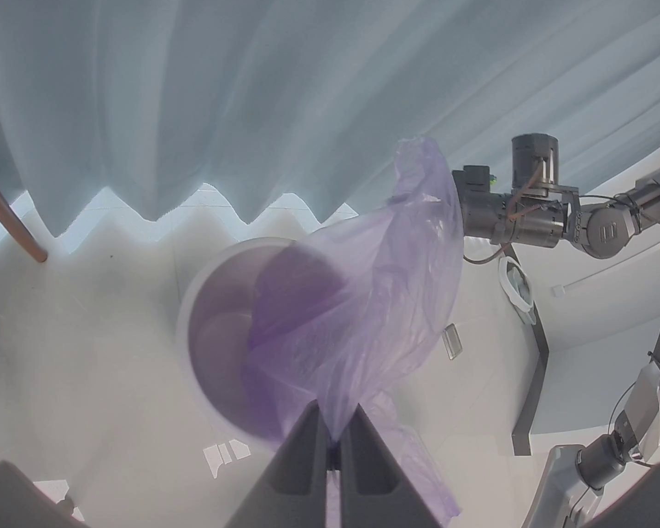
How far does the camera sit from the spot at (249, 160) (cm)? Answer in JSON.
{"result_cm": 38.8}
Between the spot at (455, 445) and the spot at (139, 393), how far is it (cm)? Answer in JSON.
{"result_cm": 89.5}
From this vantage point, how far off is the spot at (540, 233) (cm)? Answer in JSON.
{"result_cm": 25.1}
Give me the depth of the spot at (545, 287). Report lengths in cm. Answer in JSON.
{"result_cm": 148.5}
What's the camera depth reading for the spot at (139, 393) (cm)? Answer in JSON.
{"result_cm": 29.1}
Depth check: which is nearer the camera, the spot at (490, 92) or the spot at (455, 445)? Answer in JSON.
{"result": "spot at (490, 92)"}
